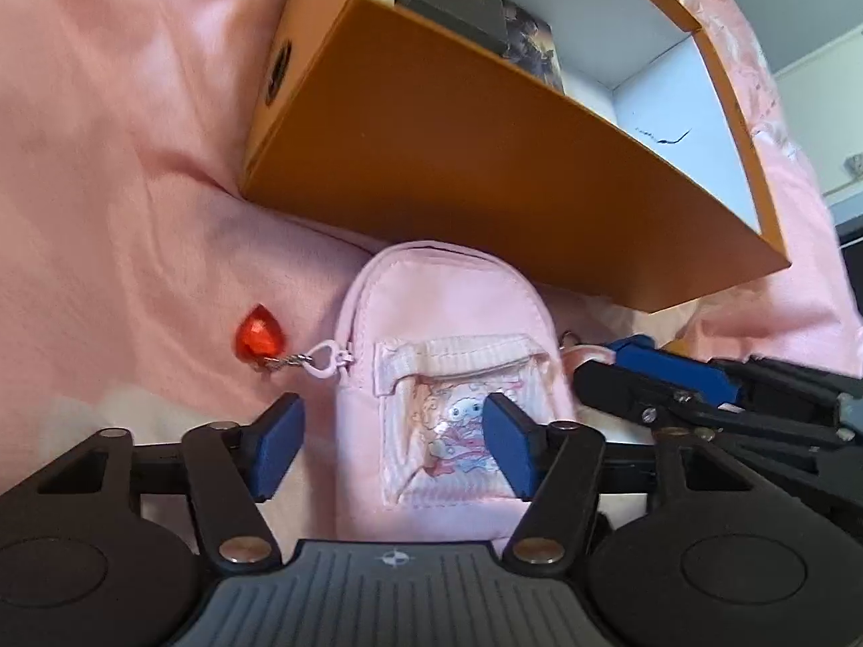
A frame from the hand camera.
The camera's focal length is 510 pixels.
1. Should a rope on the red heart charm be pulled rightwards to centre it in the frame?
Yes
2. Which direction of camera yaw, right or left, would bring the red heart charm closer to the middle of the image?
Left
